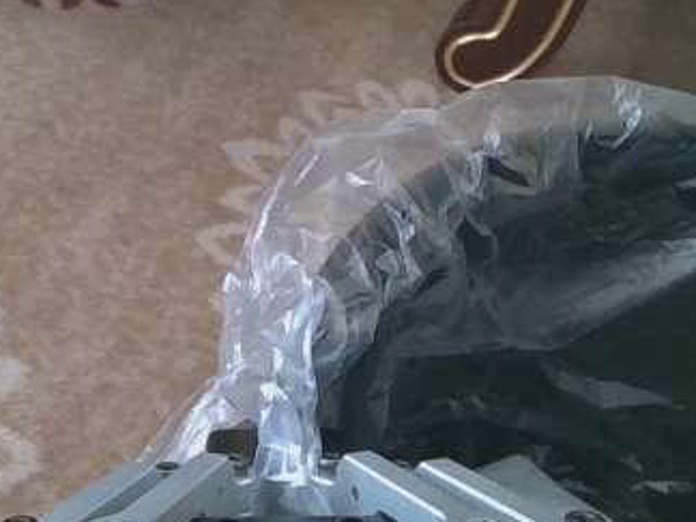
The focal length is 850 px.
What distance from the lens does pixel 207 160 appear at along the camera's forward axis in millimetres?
633

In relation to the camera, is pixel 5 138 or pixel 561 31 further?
pixel 561 31

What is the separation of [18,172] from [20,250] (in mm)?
72

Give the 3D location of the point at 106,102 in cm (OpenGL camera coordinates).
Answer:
(-19.0, 12.5, -64.4)

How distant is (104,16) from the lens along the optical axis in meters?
0.714

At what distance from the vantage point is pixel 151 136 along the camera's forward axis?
63.4cm

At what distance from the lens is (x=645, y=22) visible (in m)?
0.949

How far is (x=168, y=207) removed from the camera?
1.939 feet

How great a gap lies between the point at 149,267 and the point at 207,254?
42 millimetres

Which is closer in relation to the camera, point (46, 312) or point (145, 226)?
point (46, 312)

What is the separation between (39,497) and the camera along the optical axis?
432mm

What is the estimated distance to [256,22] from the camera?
768 millimetres

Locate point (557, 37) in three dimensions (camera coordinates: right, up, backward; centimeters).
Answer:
(17.1, 18.5, -72.8)

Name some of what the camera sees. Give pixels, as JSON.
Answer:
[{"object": "clear liner", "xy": [398, 187]}]

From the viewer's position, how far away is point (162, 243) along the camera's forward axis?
567 millimetres

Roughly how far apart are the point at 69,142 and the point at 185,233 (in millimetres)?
118

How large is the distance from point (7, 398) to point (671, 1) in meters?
0.854
